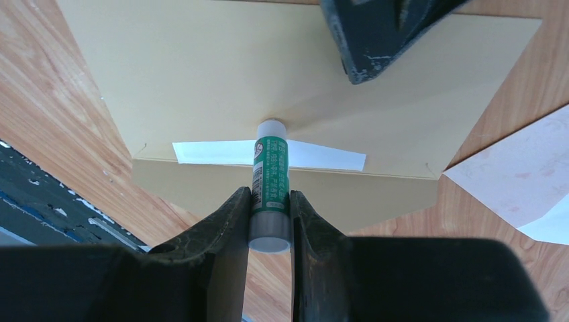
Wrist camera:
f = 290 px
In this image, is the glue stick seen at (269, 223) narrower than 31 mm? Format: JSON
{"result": true}

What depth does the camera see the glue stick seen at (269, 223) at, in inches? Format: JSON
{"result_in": 5.0}

